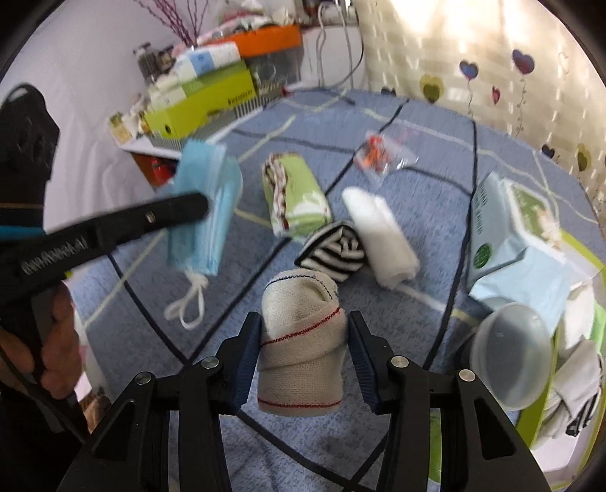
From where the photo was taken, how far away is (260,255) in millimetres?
223

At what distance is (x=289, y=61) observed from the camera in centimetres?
53.4

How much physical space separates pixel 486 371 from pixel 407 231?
0.153m

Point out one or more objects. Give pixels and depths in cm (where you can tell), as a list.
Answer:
- striped black-and-white sock [335,252]: 17.4 cm
- rolled beige sock [303,341]: 10.1 cm
- white rolled cloth [381,237]: 18.4 cm
- clear round lid [509,356]
- green rolled towel [297,197]: 21.5 cm
- small plastic packet [379,153]: 24.9 cm

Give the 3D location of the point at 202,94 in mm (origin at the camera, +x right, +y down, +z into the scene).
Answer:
(-229, -374, 405)

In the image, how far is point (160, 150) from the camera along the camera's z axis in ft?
1.564

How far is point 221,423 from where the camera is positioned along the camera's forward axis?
0.457 ft

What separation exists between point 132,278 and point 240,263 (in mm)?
156

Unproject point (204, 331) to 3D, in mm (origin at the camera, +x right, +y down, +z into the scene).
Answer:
(-86, 66, 186)

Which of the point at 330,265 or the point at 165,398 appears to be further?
the point at 330,265

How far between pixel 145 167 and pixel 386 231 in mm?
1081

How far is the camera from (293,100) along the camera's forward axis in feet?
1.514

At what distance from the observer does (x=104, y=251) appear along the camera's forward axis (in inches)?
2.80

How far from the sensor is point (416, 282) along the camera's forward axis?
18.1cm

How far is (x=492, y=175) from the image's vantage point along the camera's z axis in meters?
0.173

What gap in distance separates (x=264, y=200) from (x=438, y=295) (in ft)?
0.691

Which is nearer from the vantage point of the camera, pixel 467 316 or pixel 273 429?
pixel 273 429

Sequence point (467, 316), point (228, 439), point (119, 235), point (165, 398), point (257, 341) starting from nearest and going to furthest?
point (165, 398) → point (119, 235) → point (257, 341) → point (228, 439) → point (467, 316)
